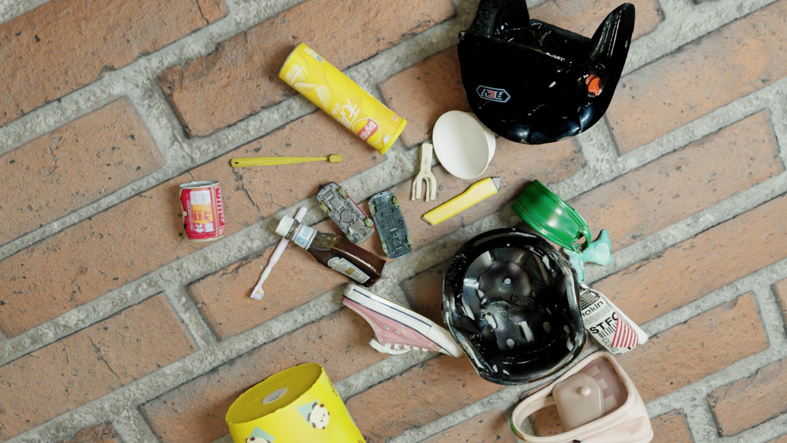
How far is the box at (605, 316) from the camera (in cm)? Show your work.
Edges: (579, 289), (636, 346)
Real size parallel to the image plane ≈ 14.8 cm
Apparent size = √((636 - 579)² + (346 - 289)²) = 81 px
Focal length ≈ 560 px
Distance = focal length · real size / apparent size = 560 · 14.8 / 81 = 102.3 cm
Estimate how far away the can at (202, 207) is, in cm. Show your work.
Edges: (202, 180), (202, 242)
Real size parallel to the image plane ≈ 10.3 cm
Apparent size = 242 - 180 = 62 px
Distance = focal length · real size / apparent size = 560 · 10.3 / 62 = 93.0 cm
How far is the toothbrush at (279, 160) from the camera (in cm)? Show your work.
Edges: (230, 163), (342, 157)
Real size parallel to the image plane ≈ 19.3 cm
Apparent size = √((342 - 230)² + (163 - 157)²) = 112 px
Distance = focal length · real size / apparent size = 560 · 19.3 / 112 = 96.5 cm
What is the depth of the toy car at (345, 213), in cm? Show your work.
Edges: (322, 186), (368, 238)
Real size parallel to the image plane ≈ 12.0 cm
Apparent size = √((368 - 322)² + (238 - 186)²) = 69 px
Distance = focal length · real size / apparent size = 560 · 12.0 / 69 = 97.4 cm
